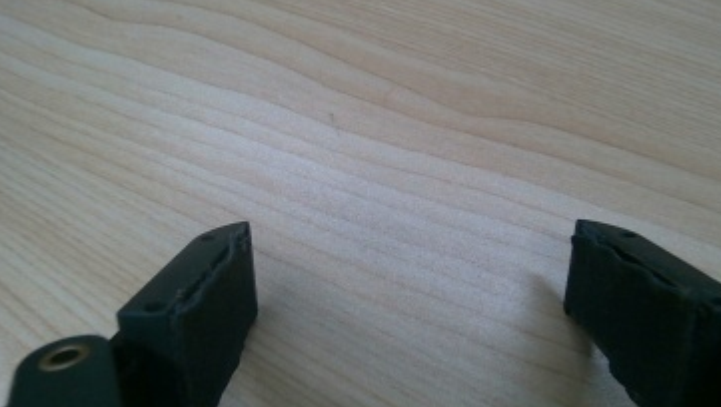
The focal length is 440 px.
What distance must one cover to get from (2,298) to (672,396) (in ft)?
0.479

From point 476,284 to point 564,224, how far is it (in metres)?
0.031

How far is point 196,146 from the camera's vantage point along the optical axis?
0.438 feet

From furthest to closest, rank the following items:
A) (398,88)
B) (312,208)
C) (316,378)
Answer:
(398,88), (312,208), (316,378)

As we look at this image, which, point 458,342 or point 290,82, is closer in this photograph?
point 458,342

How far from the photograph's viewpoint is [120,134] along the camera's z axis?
137mm

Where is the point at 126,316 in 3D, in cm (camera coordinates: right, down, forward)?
(-3.3, 1.6, 6.1)

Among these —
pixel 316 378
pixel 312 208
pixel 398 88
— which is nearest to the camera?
pixel 316 378

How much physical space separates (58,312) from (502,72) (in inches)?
5.77

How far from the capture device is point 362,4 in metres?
0.164

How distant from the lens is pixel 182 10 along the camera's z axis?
16.5 centimetres

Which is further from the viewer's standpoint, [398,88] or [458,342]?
[398,88]

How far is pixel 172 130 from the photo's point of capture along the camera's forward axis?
13.7 centimetres

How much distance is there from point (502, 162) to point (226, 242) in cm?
8.3

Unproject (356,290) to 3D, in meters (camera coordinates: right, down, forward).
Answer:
(-0.001, 0.022, 0.110)

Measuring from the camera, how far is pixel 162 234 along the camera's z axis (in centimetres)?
11.9

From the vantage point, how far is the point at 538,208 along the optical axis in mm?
119

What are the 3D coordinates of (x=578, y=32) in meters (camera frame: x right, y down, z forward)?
(0.078, -0.061, 0.154)

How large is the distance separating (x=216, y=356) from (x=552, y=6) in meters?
0.165

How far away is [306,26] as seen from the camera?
6.27 inches

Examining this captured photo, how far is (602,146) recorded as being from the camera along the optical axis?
0.129m

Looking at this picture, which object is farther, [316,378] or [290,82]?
[290,82]
